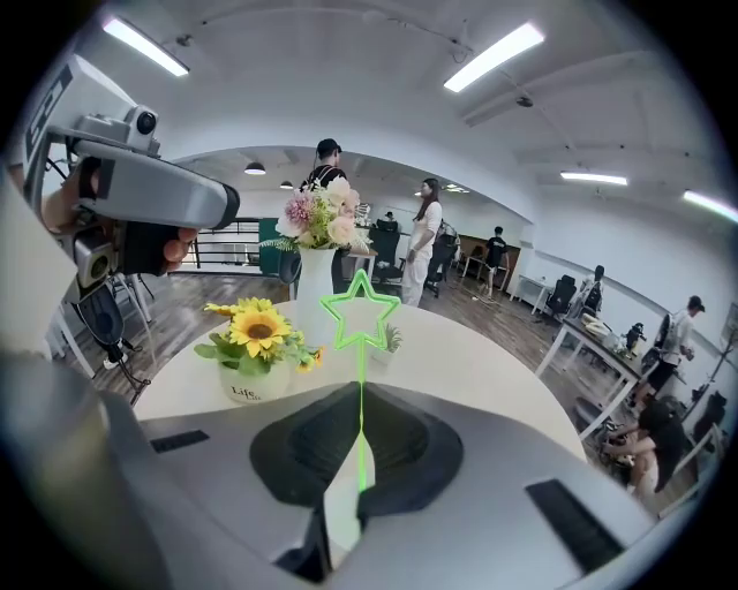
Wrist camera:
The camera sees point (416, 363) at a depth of 16.3 inches.
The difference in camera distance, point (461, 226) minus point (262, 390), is 178.1 inches.
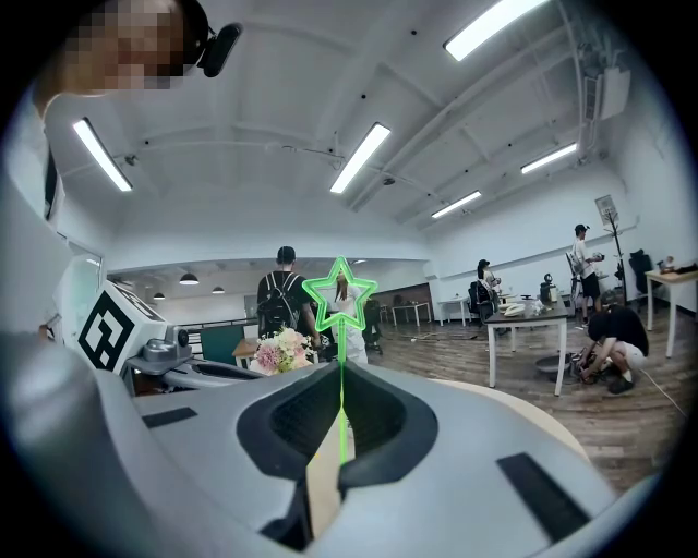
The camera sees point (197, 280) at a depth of 130.0 inches.
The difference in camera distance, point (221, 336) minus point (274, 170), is -13.3 inches.
